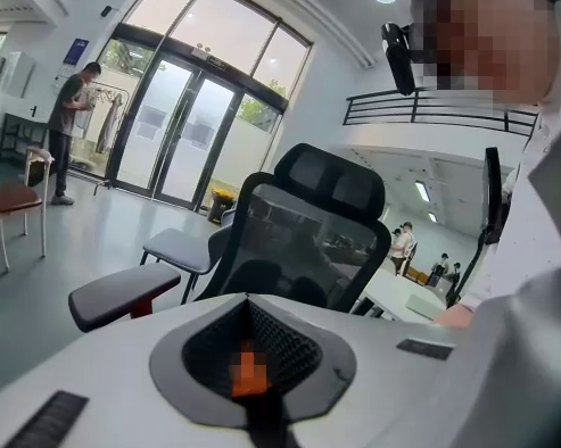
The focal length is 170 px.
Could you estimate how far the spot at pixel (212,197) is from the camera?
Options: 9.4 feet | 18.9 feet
9.4 feet
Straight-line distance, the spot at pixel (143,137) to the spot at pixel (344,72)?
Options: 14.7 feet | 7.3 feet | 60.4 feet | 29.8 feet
14.7 feet
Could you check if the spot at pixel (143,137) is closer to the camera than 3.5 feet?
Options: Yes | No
No
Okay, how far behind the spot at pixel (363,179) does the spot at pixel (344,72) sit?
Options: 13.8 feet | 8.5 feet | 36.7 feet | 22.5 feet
8.5 feet
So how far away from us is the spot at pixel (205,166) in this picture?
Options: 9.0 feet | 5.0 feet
9.0 feet
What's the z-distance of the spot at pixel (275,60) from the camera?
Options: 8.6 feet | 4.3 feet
8.6 feet
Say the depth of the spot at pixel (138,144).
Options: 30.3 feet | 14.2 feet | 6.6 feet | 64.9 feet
6.6 feet
